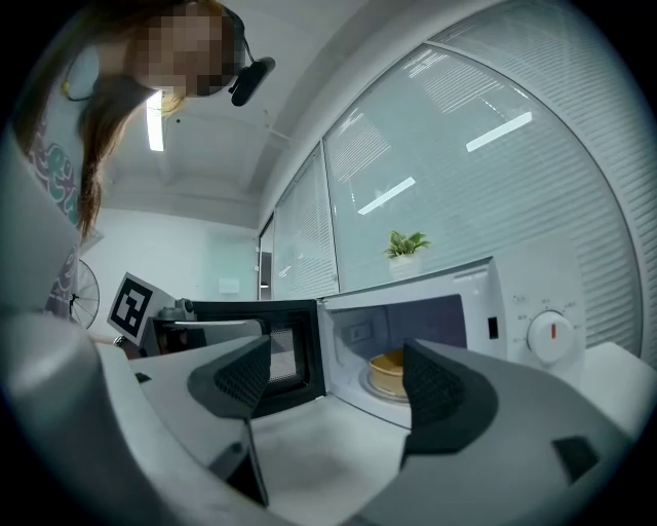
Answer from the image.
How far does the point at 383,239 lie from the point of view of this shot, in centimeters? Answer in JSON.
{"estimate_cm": 59.1}

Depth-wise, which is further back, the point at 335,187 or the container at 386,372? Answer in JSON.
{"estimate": "point at 335,187"}

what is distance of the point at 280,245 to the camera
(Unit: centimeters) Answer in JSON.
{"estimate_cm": 157.8}

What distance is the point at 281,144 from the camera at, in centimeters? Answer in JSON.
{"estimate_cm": 181.0}

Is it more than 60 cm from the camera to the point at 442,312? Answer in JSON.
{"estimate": false}

